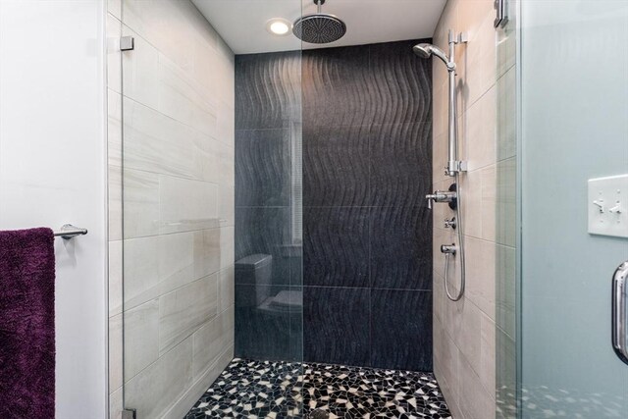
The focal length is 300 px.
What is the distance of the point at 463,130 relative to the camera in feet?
4.75

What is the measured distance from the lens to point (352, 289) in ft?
7.25

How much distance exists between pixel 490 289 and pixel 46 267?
1423 millimetres

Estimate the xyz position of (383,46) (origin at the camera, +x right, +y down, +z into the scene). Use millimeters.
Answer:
(501, -1180, 2180)

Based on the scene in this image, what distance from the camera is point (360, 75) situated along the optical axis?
2.21 meters

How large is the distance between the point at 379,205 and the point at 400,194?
17 cm

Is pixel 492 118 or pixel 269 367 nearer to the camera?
pixel 492 118

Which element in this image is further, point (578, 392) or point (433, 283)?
point (433, 283)

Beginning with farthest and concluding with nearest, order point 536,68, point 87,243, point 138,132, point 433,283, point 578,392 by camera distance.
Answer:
point 433,283 → point 138,132 → point 87,243 → point 536,68 → point 578,392

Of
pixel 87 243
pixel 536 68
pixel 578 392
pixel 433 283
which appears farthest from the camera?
pixel 433 283

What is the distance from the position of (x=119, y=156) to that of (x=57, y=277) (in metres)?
0.48

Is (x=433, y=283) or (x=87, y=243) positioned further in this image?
(x=433, y=283)

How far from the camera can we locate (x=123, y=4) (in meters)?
1.17

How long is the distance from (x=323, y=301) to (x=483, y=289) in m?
1.27

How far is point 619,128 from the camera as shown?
0.56 meters

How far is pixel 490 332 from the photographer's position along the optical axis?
1112 mm

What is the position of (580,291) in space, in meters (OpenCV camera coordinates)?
(0.61, 0.19, 0.68)

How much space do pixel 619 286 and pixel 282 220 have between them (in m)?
1.06

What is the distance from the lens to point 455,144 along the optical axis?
4.93 feet

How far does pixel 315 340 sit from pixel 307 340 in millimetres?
60

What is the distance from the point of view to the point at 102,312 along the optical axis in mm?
1110

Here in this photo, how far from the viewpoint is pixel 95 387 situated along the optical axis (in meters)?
1.08

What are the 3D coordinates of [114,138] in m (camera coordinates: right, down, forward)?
(-0.77, -0.27, 1.16)
